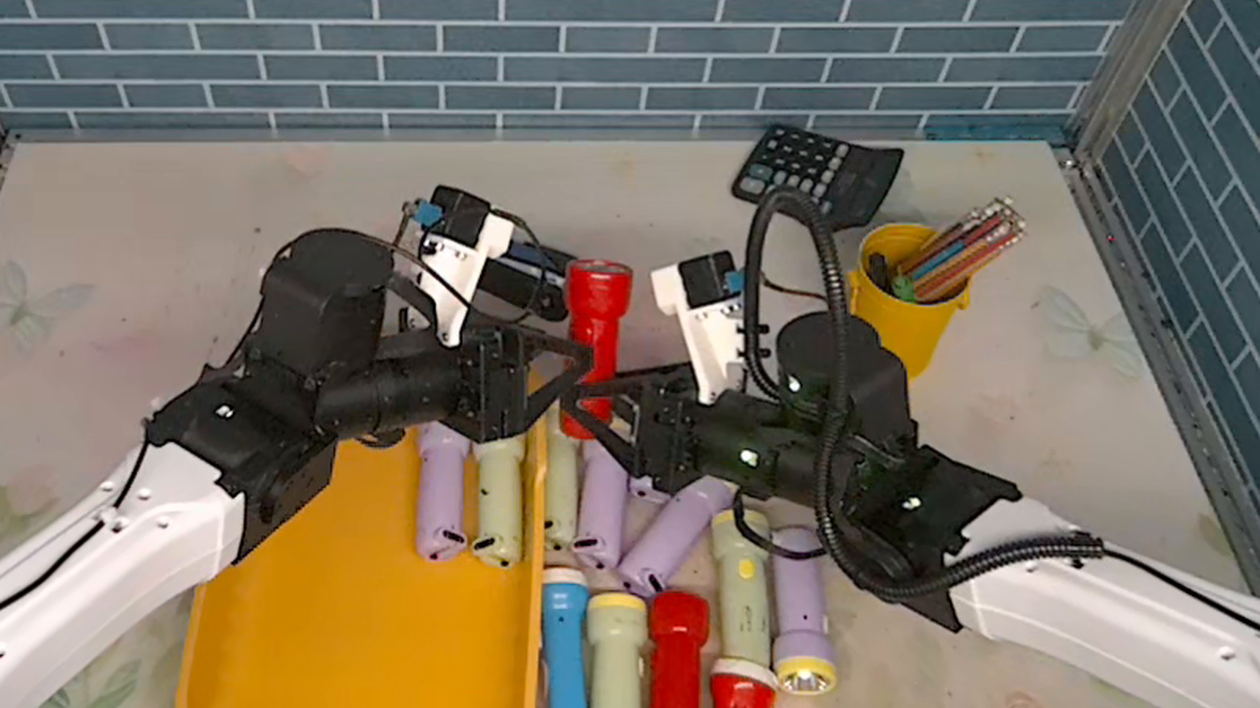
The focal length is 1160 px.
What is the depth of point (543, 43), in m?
1.196
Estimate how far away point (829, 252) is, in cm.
58.9
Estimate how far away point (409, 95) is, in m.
1.251
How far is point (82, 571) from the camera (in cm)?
50.3
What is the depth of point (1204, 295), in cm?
109.6
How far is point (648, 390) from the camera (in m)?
0.724
